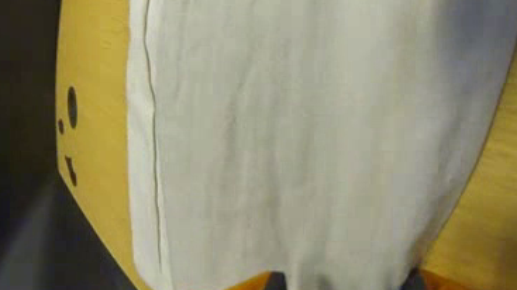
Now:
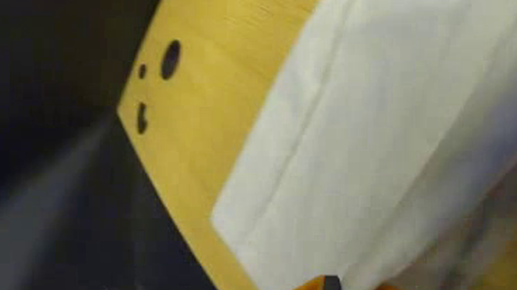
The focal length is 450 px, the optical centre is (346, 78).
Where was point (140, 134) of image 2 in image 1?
[75, 187]
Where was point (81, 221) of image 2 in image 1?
[61, 277]
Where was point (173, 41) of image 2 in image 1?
[69, 88]
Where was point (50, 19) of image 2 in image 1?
out of view
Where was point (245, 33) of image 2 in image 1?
[105, 63]
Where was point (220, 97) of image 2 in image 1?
[106, 130]
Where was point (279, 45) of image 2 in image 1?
[125, 67]
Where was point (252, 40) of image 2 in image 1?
[110, 68]
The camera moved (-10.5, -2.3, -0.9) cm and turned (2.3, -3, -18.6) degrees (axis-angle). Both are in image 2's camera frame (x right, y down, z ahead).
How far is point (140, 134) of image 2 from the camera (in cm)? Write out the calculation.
Match in image 1: (75, 187)
Lens distortion: too large to triangulate
Estimated depth ≈ 53.9 cm
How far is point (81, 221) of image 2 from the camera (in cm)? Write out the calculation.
Match in image 1: (61, 277)
Lens distortion: too large to triangulate
Estimated depth ≈ 51.8 cm
